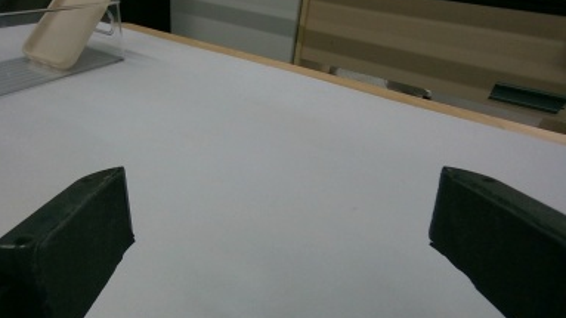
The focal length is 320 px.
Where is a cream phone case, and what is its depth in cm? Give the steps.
Location: (55, 43)
Edge pixels: (50, 5), (92, 29)
Apparent span = sqrt((92 - 50)**2 + (29 - 5)**2) = 48 px
Physical span ~ 5.0 cm
Distance = focal length * physical span / apparent span = 320 * 5.0 / 48 = 33.3 cm
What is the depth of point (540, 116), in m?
1.164
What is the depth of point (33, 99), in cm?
31.7
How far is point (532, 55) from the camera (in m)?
1.093
